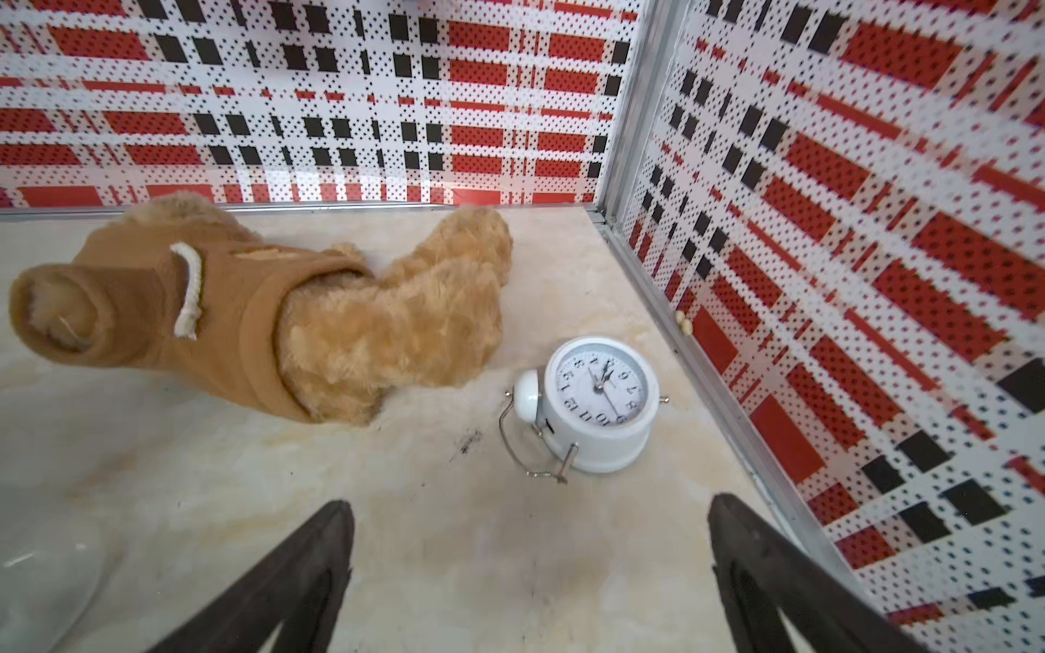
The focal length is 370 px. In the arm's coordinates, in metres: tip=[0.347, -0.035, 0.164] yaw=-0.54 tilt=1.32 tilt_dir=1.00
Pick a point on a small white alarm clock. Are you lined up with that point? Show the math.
Small white alarm clock: at (600, 401)
Spot straight below the gripper: (497, 651)
Error right in the image ≈ 0.065 m
Error up in the image ≈ 0.130 m
Image right, in the arm's axes = (cos(yaw), sin(yaw)) = (cos(-0.54), sin(-0.54)) = (0.858, -0.514)
Image up, in the arm's axes = (-sin(yaw), cos(yaw)) = (0.514, 0.858)
Move = error right * image right + error up * image up = 0.065 * (0.858, -0.514) + 0.130 * (0.514, 0.858) = (0.123, 0.078) m
Target = tip + move = (0.347, -0.035) + (0.123, 0.078) = (0.470, 0.043) m
Length of the move = sqrt(0.123^2 + 0.078^2) = 0.146 m
Lined up (within 0.02 m)? 0.146 >= 0.02, so no
